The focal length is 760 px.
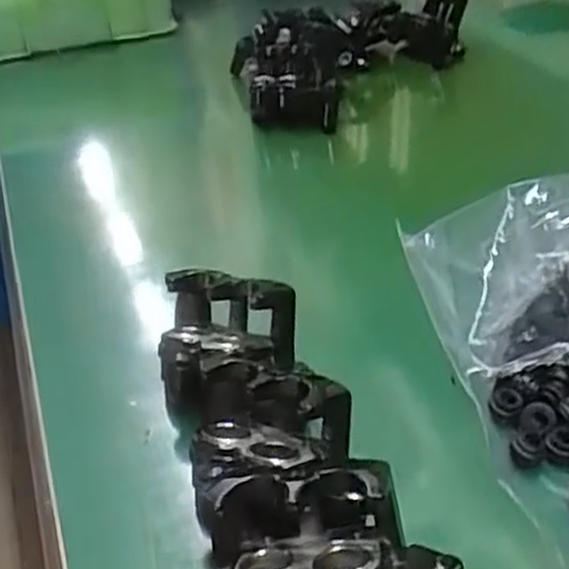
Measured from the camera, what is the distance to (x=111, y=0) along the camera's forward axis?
954mm

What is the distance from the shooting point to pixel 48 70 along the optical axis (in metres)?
0.99

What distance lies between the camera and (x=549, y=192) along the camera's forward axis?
400mm

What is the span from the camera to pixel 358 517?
33.5 cm

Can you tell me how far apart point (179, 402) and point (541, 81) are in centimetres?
78.4

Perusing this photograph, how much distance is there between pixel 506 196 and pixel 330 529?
7.52 inches

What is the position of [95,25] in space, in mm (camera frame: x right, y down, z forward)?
(-236, -320, 966)

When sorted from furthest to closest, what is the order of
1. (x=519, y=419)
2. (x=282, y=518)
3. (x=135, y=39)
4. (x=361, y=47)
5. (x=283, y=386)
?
(x=135, y=39), (x=361, y=47), (x=519, y=419), (x=283, y=386), (x=282, y=518)

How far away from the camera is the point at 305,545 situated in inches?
12.77

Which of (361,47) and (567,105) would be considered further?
(567,105)

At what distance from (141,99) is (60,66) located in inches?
4.68

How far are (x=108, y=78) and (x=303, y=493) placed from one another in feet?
2.74

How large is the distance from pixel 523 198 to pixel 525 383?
0.327ft

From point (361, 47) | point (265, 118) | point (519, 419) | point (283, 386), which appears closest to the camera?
point (283, 386)

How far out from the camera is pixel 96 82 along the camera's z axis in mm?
1026

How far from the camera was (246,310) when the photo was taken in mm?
447

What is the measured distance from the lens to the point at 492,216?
39.9 cm

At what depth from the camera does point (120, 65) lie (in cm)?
102.6

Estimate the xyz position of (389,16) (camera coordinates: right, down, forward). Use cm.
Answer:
(11.3, -28.9, 85.5)

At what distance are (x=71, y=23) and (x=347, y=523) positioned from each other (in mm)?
801

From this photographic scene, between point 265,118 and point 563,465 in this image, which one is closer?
point 563,465

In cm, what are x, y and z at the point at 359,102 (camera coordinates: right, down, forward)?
(8.5, -20.5, 89.0)
